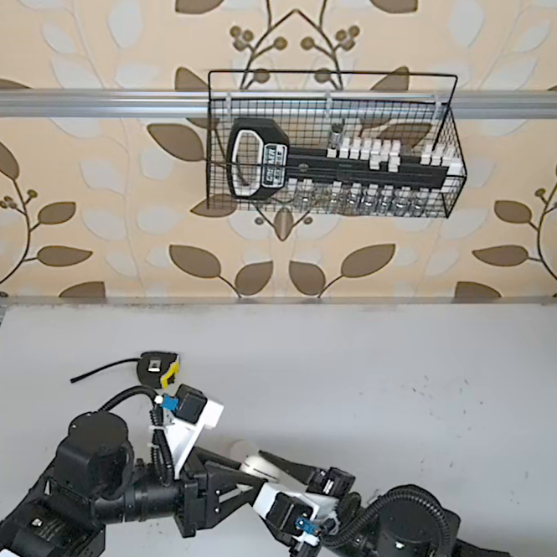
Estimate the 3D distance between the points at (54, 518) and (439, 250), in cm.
88.0
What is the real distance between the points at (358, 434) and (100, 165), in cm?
62.5
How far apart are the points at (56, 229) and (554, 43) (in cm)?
85.5
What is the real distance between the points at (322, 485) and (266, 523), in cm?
7.2
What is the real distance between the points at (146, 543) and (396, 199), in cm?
62.4
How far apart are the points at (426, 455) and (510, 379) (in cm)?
23.4
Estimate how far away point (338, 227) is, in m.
1.125
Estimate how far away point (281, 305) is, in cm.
125.3
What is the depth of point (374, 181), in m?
0.864
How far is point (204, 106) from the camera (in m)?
0.905
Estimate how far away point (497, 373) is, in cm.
111.0
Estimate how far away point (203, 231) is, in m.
1.136
